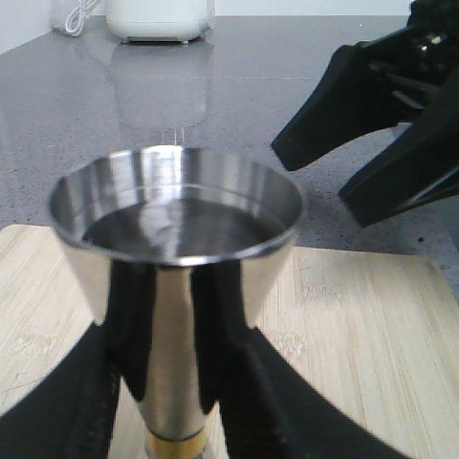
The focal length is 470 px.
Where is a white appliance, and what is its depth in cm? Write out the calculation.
Pixel: (136, 19)
Edge pixels: (107, 21), (212, 21)
Size in pixels = 212 - 107 = 105 px
Actual size ≈ 20.7 cm
Depth = focal length · actual size / size in pixels = 470 · 20.7 / 105 = 92.7 cm
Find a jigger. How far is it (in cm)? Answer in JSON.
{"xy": [178, 234], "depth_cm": 10.6}
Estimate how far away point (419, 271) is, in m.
0.273
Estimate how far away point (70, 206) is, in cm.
9.2
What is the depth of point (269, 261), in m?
0.074
